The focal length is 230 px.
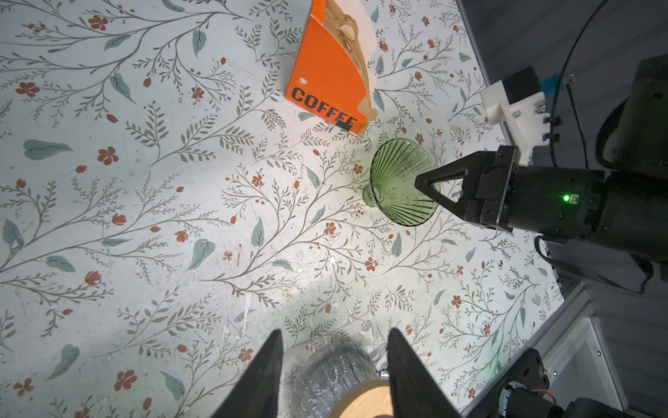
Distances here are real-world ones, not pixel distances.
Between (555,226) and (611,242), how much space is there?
0.108ft

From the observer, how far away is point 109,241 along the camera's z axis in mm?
225

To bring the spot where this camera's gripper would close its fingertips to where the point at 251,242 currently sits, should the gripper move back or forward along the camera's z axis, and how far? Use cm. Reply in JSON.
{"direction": "forward", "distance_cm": 17.8}

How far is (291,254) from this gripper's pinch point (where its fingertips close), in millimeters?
200

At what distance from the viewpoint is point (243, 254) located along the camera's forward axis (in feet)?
0.878

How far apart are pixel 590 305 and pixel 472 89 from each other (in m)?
0.502

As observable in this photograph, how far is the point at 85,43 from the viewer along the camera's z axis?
237mm

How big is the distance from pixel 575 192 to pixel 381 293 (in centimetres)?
22.4

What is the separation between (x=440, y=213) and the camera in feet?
1.249

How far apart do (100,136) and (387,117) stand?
348 millimetres

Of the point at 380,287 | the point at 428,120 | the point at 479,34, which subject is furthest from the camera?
the point at 479,34

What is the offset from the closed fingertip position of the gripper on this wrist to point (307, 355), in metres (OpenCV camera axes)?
(-0.032, 0.112, 0.185)

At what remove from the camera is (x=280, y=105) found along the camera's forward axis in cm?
30.4

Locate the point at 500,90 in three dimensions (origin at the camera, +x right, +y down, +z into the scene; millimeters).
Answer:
(167, -112, 235)

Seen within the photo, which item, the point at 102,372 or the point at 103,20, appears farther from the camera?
the point at 103,20

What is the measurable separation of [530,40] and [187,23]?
0.584 m

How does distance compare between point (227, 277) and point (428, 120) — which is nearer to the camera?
point (227, 277)

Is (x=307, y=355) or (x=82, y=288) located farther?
(x=307, y=355)

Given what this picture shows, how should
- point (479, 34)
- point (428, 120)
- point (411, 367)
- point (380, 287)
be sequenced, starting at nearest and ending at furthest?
point (411, 367) < point (380, 287) < point (428, 120) < point (479, 34)

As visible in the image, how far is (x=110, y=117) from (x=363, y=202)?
296mm

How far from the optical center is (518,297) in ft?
1.388

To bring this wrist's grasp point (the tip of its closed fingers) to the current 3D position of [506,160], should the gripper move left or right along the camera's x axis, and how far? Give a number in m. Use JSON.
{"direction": "right", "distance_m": 0.148}

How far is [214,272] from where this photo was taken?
25.5 centimetres

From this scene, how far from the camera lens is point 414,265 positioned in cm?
35.0

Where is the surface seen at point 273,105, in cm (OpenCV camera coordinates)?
(-7.7, -12.4, 30.1)

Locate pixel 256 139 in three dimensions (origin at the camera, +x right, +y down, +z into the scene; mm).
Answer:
(-95, -80, 288)

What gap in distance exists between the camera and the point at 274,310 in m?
0.272
